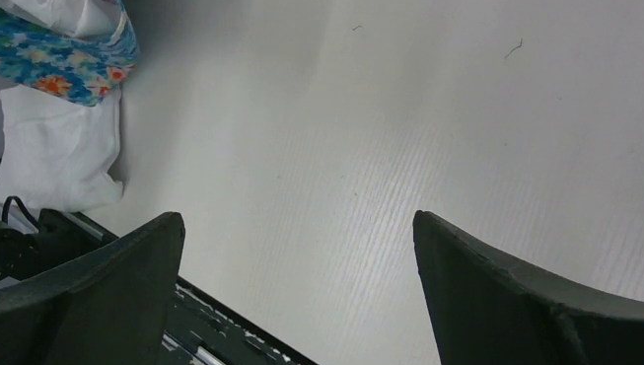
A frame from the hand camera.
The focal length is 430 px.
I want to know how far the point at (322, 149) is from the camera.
15.8 inches

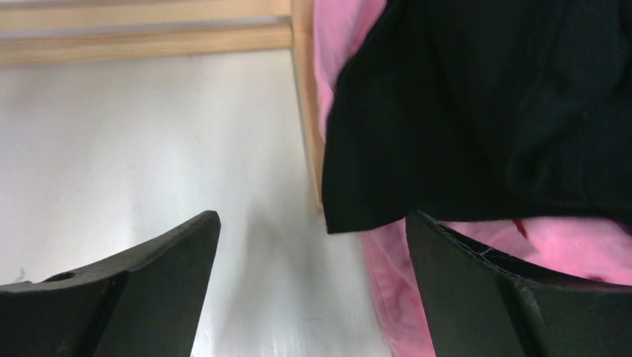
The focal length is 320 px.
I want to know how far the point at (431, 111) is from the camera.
6.6 inches

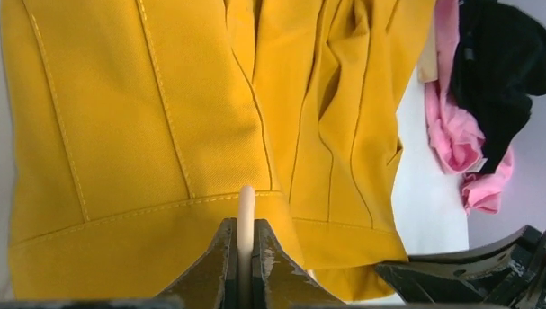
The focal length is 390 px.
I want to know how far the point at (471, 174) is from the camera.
27.1 inches

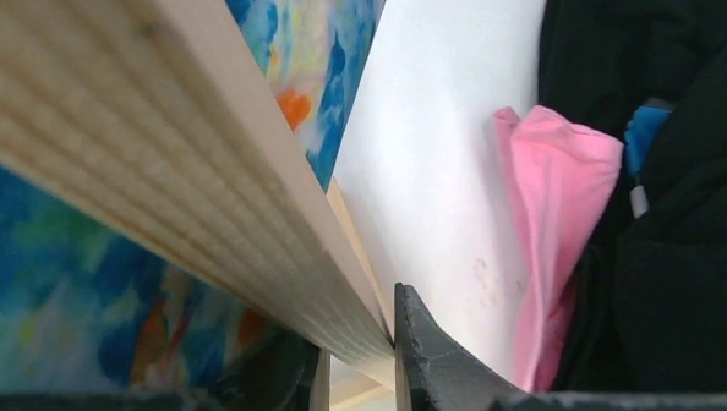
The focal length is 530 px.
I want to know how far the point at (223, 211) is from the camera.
2.5 inches

